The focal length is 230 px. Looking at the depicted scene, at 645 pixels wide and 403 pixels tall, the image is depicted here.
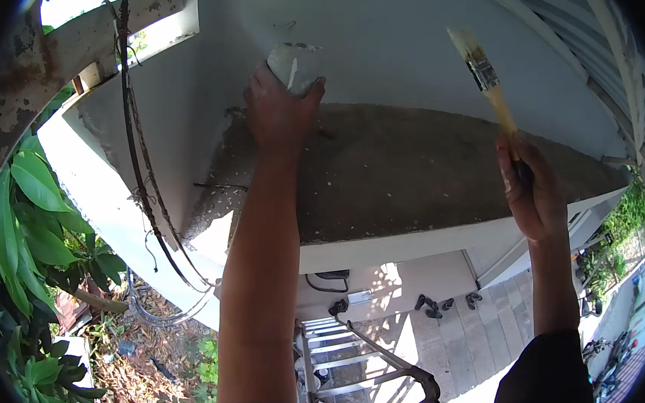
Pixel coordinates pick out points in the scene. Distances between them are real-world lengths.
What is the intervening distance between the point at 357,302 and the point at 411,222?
112.50 inches

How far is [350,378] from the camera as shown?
222.3 centimetres

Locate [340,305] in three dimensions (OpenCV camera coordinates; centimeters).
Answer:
(22.9, 131.7, 273.6)

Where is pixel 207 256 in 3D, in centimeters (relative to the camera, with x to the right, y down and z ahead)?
(-15.1, 7.2, 27.4)

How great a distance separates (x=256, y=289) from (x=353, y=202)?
0.20 m

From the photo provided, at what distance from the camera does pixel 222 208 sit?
324mm

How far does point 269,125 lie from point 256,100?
0.151 ft

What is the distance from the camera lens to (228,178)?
36.6cm

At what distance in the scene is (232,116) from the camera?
0.50 m

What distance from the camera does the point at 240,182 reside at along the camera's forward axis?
36.2 centimetres

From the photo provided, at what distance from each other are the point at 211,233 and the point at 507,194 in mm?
379

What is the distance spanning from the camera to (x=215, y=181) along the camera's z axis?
357 mm

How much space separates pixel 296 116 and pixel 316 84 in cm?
7.4

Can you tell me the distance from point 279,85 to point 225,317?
0.30 meters

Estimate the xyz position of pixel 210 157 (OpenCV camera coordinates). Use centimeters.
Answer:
(-21.0, -8.4, 39.5)

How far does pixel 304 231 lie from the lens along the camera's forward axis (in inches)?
12.09

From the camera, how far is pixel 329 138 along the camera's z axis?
17.79 inches

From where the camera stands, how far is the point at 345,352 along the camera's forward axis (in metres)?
2.39
